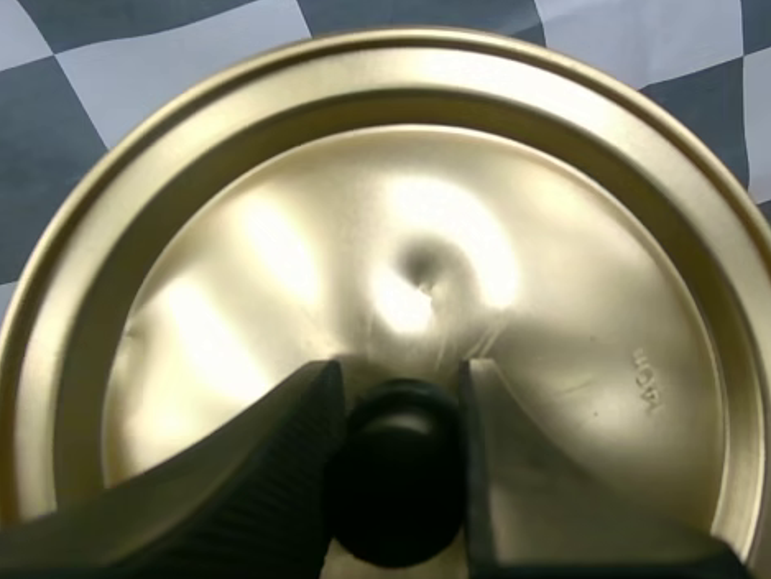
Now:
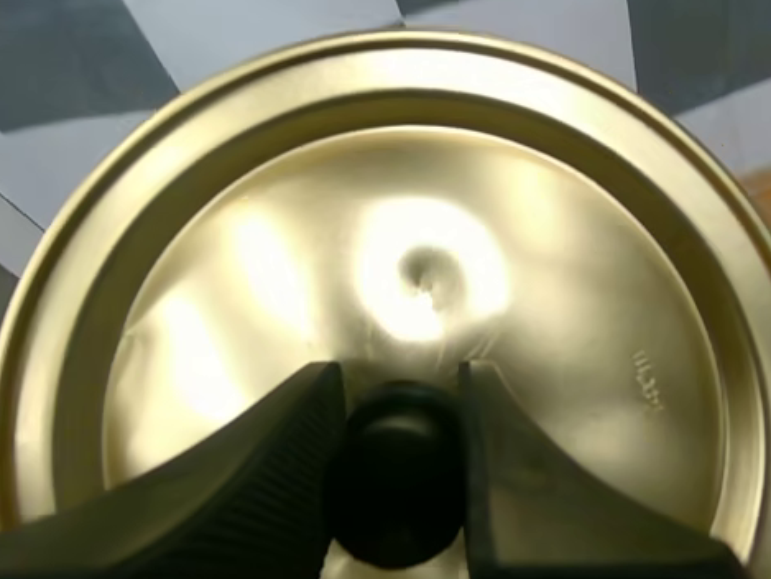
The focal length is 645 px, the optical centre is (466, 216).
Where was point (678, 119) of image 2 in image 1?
hidden
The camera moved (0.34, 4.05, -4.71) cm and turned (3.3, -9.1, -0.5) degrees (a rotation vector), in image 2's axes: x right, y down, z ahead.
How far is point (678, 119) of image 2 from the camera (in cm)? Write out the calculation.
In image 1: hidden, so can't triangulate
Estimated depth ~ 55.9 cm
